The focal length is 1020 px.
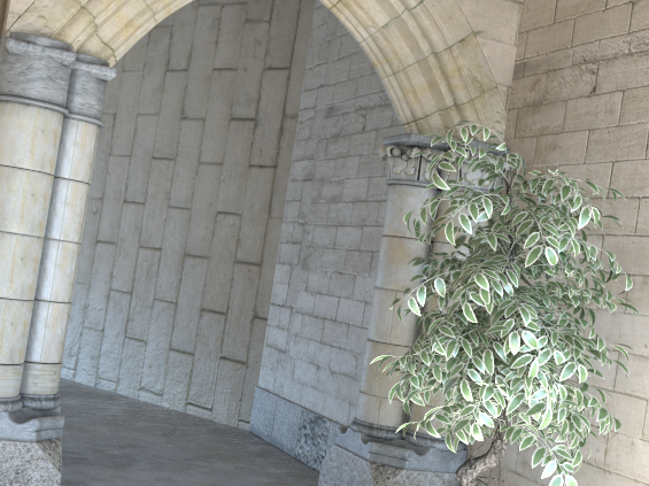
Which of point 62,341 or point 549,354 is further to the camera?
point 62,341

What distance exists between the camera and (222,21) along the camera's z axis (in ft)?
24.0

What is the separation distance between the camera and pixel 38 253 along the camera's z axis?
3676mm

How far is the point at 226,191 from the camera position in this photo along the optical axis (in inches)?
279

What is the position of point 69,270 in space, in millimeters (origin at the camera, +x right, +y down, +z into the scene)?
(-969, 105, 3848)

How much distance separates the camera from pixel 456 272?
10.2ft

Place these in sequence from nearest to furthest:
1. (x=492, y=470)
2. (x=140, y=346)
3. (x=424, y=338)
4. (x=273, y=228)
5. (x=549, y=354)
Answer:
(x=549, y=354) < (x=424, y=338) < (x=492, y=470) < (x=273, y=228) < (x=140, y=346)

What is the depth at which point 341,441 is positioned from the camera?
4547 millimetres

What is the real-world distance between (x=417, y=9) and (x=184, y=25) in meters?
3.66

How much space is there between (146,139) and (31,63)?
13.5 ft

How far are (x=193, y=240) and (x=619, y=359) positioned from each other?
13.7ft

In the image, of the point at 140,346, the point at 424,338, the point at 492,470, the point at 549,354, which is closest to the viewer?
the point at 549,354

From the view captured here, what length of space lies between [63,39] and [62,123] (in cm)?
32

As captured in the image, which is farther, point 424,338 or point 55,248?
point 55,248

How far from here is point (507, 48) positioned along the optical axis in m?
4.45

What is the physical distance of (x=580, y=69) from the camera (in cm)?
402

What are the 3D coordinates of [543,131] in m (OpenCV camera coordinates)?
(0.90, -0.46, 4.19)

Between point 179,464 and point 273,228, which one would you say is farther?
point 273,228

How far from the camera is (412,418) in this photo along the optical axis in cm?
436

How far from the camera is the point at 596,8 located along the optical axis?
399 centimetres

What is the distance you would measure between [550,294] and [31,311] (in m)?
1.85

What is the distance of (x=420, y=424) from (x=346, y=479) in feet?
4.77

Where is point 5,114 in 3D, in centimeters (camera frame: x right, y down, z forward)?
(-113, -46, 359)
